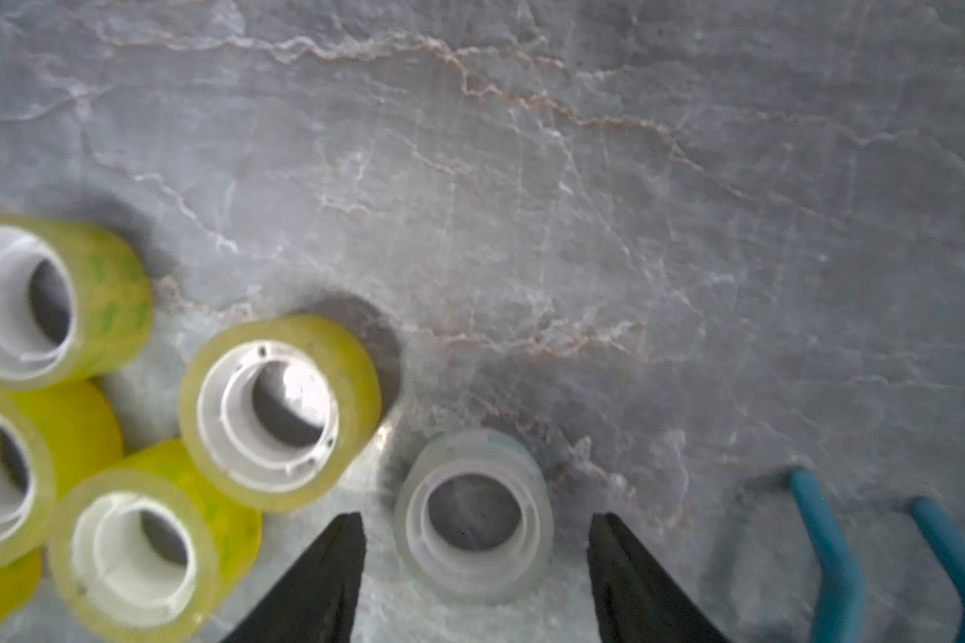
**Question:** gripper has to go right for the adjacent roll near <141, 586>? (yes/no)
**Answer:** no

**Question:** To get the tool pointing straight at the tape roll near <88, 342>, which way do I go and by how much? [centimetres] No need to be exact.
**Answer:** 10 cm left, 4 cm up

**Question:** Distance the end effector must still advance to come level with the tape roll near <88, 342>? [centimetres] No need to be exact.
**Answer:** approximately 2 cm

